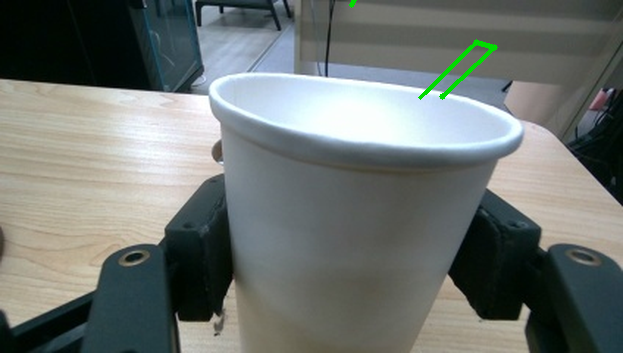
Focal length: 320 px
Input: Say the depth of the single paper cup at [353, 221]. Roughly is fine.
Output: Looks like 5 centimetres.
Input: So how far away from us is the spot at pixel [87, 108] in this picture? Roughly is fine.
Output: 28 centimetres.
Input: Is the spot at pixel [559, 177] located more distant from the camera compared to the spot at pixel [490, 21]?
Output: no
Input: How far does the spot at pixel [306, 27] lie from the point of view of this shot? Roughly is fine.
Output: It's 124 centimetres away.
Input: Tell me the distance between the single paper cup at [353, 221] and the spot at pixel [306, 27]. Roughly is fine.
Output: roughly 133 centimetres
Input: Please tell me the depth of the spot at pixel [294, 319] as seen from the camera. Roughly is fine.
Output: 7 centimetres, roughly.
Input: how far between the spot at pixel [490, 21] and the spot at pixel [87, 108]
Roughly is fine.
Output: About 134 centimetres apart.
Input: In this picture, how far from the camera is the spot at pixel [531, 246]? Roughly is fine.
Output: Around 7 centimetres.
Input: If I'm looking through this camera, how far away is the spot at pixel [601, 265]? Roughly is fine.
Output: It's roughly 6 centimetres from the lens.
